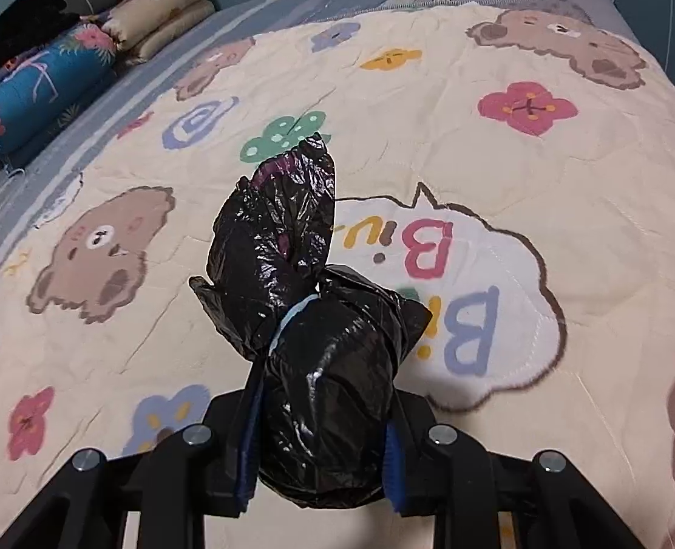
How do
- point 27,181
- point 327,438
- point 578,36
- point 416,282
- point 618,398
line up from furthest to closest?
point 27,181 > point 578,36 > point 416,282 > point 618,398 > point 327,438

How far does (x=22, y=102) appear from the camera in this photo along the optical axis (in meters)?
0.828

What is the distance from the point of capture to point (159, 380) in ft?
0.748

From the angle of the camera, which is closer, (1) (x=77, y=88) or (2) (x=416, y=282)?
(2) (x=416, y=282)

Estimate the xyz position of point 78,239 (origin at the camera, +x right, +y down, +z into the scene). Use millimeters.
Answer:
(-321, -43, 383)

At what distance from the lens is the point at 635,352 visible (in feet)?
0.450

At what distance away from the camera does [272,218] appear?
13.2 centimetres

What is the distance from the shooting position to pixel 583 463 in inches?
4.78

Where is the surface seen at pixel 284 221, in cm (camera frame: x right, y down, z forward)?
(-1.9, -1.9, 13.2)

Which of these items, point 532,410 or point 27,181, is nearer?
point 532,410

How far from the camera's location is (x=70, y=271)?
1.147 ft

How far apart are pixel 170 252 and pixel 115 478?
268 millimetres

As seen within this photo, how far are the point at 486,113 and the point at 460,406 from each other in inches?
9.17

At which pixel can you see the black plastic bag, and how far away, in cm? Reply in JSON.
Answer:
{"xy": [312, 337], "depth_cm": 9.5}

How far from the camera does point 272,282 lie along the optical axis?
0.386ft

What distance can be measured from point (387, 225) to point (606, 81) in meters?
0.271

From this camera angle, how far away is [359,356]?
94mm

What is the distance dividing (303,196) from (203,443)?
0.095m
